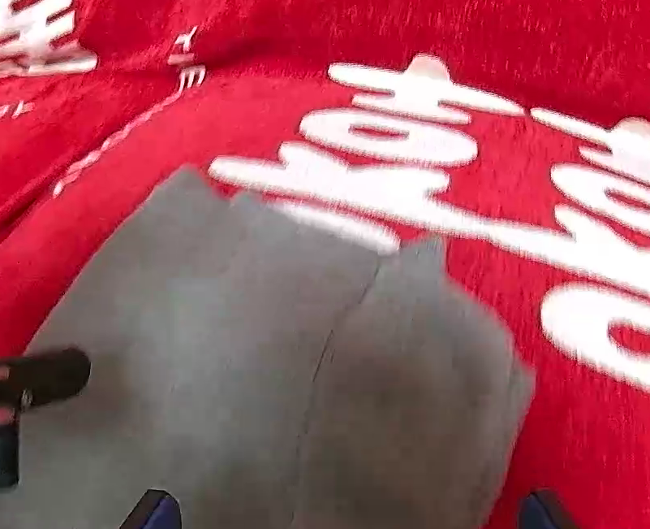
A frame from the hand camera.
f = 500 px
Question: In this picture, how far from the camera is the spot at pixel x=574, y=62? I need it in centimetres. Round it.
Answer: The camera is 34 cm from the spot at pixel x=574, y=62.

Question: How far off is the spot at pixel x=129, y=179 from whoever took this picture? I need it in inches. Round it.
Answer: 14 in.

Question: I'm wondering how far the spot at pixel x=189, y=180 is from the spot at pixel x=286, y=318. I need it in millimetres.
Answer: 131 mm

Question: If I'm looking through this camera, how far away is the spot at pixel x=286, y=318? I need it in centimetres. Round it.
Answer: 20 cm from the camera.

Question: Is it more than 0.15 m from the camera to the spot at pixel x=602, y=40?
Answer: Yep

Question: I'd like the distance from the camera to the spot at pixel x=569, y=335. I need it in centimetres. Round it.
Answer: Its depth is about 23 cm.

